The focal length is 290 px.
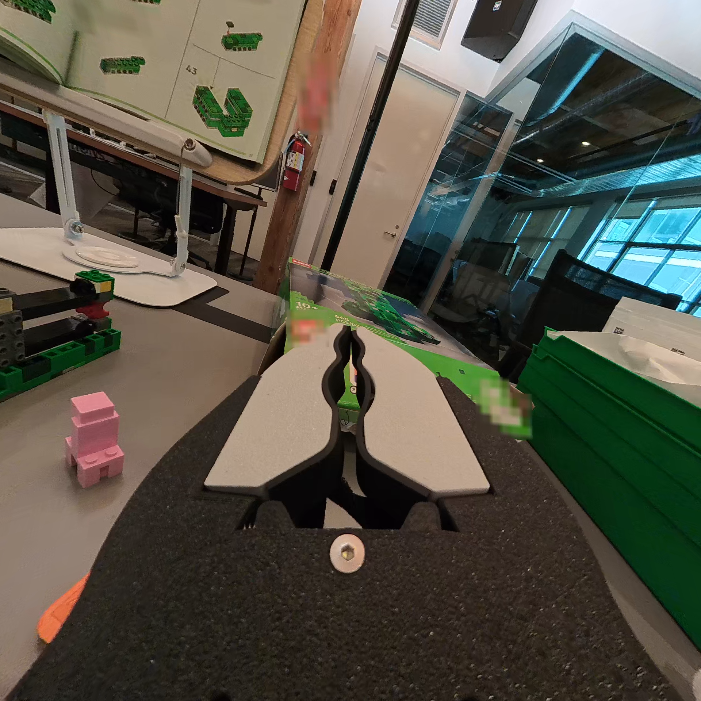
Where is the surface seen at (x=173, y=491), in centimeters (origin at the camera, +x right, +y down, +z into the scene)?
(-3.7, 3.0, 6.2)

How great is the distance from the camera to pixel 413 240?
3727 mm

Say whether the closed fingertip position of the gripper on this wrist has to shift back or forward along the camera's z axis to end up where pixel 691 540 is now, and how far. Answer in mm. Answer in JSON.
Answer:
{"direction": "forward", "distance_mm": 54}

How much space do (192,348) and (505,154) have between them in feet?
13.65

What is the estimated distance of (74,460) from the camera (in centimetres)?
14.9

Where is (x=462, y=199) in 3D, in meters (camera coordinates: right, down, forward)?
(1.361, -1.838, 3.588)

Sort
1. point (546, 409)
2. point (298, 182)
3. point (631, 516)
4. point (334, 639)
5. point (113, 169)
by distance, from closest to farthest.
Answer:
point (334, 639) < point (631, 516) < point (546, 409) < point (113, 169) < point (298, 182)

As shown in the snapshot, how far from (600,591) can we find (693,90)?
11.368 ft

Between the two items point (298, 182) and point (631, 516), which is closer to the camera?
point (631, 516)

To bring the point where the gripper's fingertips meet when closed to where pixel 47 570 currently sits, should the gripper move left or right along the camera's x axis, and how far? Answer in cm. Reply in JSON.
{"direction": "left", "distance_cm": 11.6}

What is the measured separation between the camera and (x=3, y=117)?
1380 millimetres

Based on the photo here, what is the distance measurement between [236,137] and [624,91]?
4.11m

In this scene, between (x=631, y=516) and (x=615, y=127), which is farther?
(x=615, y=127)

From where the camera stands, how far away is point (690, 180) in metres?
3.40

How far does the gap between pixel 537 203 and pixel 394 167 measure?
229.7cm

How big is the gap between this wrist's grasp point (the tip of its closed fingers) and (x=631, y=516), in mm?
283

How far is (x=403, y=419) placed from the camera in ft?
0.26

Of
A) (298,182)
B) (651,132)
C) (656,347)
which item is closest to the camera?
(656,347)

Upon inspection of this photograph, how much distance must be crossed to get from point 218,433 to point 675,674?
0.934 feet

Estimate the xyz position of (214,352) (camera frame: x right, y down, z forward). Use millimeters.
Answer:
(-133, 2, 289)

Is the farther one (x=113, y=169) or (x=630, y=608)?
(x=113, y=169)

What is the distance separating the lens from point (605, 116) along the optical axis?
3.06m

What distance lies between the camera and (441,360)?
27.4 cm

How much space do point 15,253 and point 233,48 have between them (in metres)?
0.31

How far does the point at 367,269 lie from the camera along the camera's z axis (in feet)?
12.38

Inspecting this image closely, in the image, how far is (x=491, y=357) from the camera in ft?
10.85

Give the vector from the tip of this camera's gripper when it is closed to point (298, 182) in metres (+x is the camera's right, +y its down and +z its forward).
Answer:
(-0.379, -1.215, 2.000)
